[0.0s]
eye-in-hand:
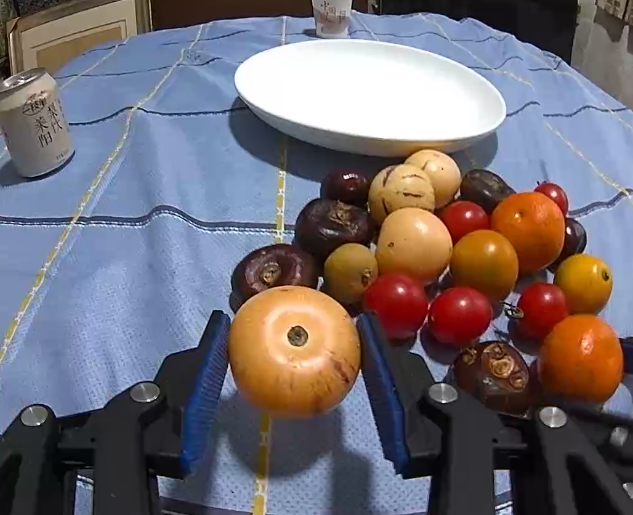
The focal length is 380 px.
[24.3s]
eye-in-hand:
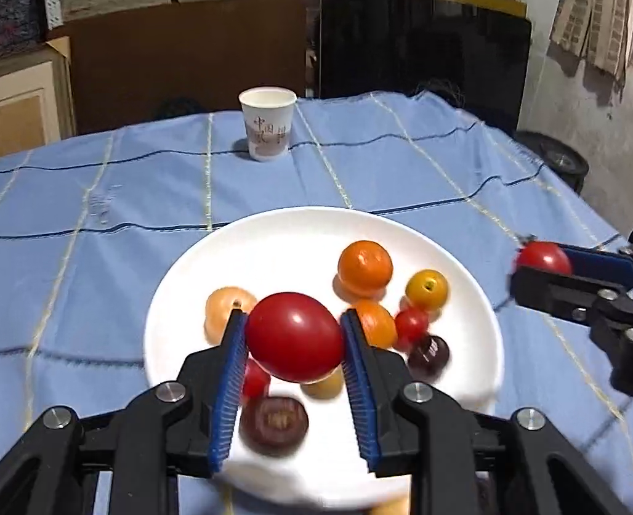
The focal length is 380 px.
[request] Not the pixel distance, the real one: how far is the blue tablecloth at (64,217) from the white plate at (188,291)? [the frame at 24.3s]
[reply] 0.226m.
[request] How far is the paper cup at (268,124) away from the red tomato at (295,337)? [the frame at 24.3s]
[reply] 0.391m.
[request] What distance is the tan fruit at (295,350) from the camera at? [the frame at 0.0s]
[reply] 0.105m.
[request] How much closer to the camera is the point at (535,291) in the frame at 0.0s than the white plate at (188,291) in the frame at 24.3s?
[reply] 0.112m.
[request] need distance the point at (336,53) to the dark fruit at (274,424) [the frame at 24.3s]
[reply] 1.235m.
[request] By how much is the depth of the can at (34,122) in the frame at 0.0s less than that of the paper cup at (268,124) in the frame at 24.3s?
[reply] 0.210m.
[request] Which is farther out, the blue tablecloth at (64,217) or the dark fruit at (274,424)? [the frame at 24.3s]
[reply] The blue tablecloth.
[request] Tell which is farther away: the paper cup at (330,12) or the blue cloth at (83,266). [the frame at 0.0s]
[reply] The paper cup.
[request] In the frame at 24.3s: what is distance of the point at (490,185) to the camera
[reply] 0.450m.
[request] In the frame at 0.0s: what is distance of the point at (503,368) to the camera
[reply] 0.140m.
